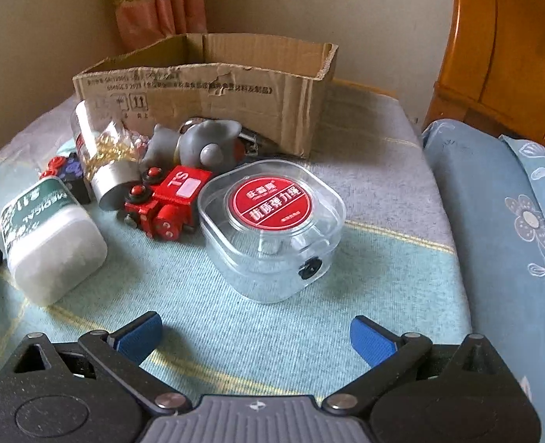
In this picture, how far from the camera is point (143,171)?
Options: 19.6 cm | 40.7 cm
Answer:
19.6 cm
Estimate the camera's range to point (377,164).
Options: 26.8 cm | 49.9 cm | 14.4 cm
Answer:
26.8 cm
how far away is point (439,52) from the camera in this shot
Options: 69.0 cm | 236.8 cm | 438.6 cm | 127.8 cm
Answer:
69.0 cm
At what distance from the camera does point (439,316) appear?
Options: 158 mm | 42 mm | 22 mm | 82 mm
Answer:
158 mm
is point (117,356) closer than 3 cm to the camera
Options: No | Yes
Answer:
No
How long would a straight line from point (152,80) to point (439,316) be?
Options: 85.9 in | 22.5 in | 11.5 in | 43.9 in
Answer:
11.5 in
